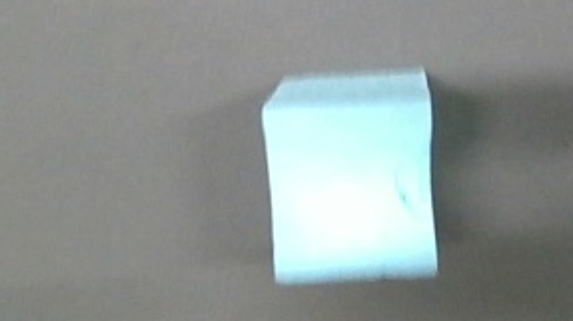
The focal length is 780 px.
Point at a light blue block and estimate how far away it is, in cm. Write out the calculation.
Position in the image: (346, 136)
Opposite edges: (269, 181), (429, 173)
Size in the image = sqrt((429 - 269)^2 + (181 - 173)^2) = 160 px
Physical size ≈ 5.5 cm
Distance = focal length * physical size / size in the image = 780 * 5.5 / 160 = 26.8 cm
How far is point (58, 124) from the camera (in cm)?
32.1
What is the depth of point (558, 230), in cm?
32.6
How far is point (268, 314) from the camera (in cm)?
33.6
